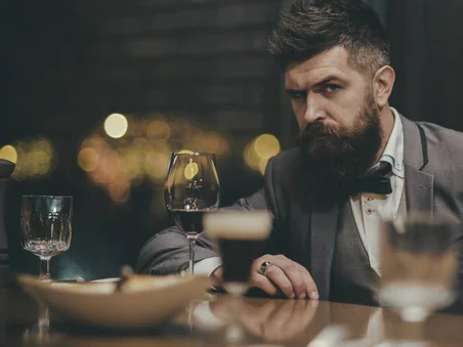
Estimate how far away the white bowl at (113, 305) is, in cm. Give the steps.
Opposite edges: (18, 283), (210, 284)
Real size ≈ 27.3 cm
Size in the image = √((210 − 18)² + (284 − 283)²) = 192 px
Focal length ≈ 770 px
Depth = focal length × real size ÷ size in the image = 770 × 27.3 ÷ 192 = 109.5 cm
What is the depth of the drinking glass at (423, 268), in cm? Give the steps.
Opposite edges: (417, 213), (417, 322)
Real size ≈ 14.3 cm
Size in the image = 322 − 213 = 109 px
Depth = focal length × real size ÷ size in the image = 770 × 14.3 ÷ 109 = 101.0 cm
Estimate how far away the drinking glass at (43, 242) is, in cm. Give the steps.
Opposite edges: (48, 195), (44, 279)
Real size ≈ 17.7 cm
Size in the image = √((48 − 44)² + (279 − 195)²) = 84 px
Depth = focal length × real size ÷ size in the image = 770 × 17.7 ÷ 84 = 162.2 cm
